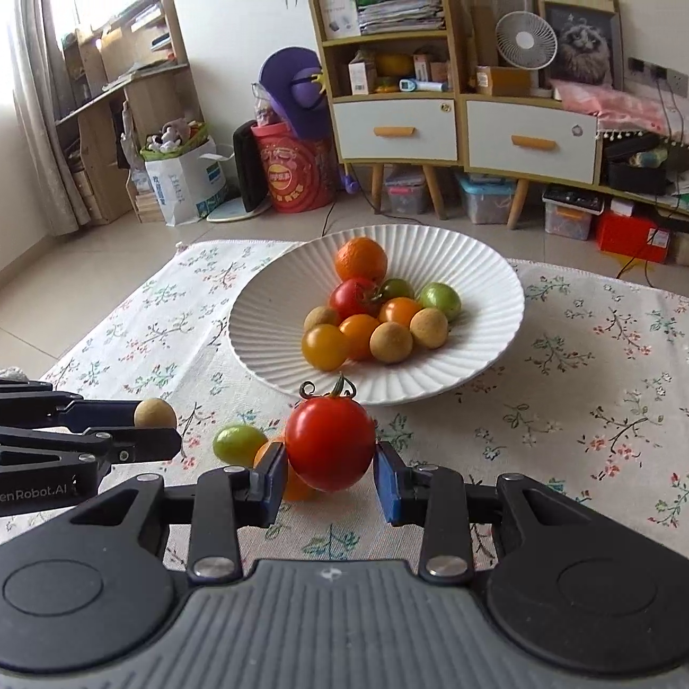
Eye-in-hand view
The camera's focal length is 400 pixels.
<question>Claim one: the green fruit at pixel 437,295 sits left of the red tomato at pixel 328,431. Claim two: the green fruit at pixel 437,295 sits right of the red tomato at pixel 328,431. Which claim is true, the first claim or the second claim?</question>
<answer>the second claim</answer>
<question>If the green fruit at pixel 437,295 is nudged a bit to the left in the camera view, does the horizontal gap between it and the red tomato at pixel 328,431 shrink?</question>
<answer>yes</answer>
<question>In a depth map coloured red for near and blue for far, would the red tomato at pixel 328,431 be bluer than the green fruit at pixel 437,295?</question>
<answer>no</answer>
<question>To focus on the red tomato at pixel 328,431 instead of the green fruit at pixel 437,295, should a photographer set the lens nearer or farther?</question>
<answer>nearer</answer>
